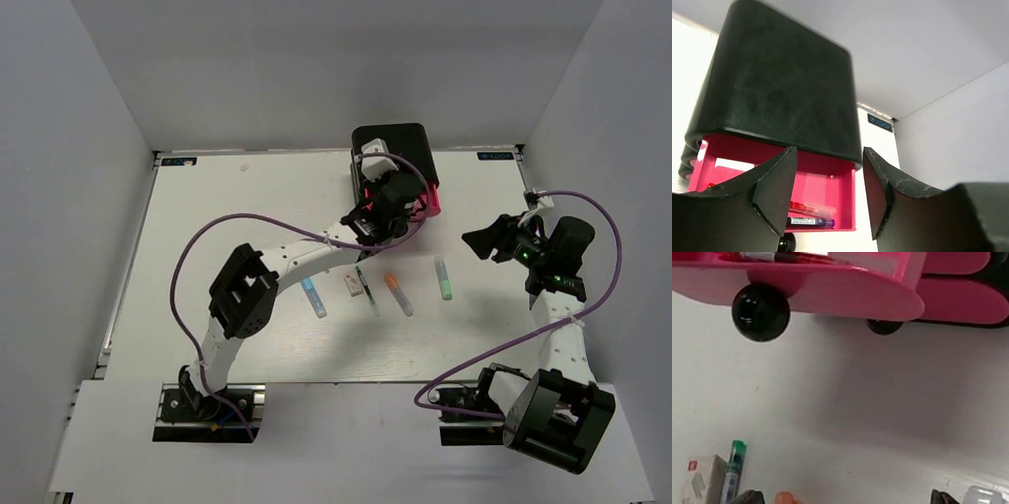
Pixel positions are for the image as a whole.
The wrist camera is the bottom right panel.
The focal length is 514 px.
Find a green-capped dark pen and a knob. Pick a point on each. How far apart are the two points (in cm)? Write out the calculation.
Green-capped dark pen: at (731, 468), depth ≈ 42.2 cm
Knob: at (760, 312), depth ≈ 25.9 cm
Gap in the image plane ≈ 10.3 cm
Depth gap = 42.2 - 25.9 = 16.3 cm
Total distance = √(gap in the image plane² + depth gap²) = √(10.3² + 16.3²) = 19.3 cm
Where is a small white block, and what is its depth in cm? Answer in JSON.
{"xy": [698, 489], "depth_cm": 41.8}
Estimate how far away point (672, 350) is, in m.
0.52
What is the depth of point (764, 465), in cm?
41.7
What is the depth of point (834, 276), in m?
0.23
